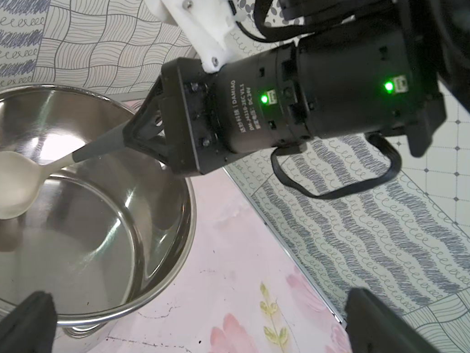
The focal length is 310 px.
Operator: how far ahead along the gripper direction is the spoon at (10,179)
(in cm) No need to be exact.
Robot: 25 centimeters.
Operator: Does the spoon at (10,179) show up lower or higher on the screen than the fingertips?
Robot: Higher.
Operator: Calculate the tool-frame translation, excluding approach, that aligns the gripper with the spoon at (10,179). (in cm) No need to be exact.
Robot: 24 centimeters left and 13 centimeters down.
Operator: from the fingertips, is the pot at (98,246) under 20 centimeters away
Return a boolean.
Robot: False
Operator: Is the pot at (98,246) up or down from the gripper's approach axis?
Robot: Down.
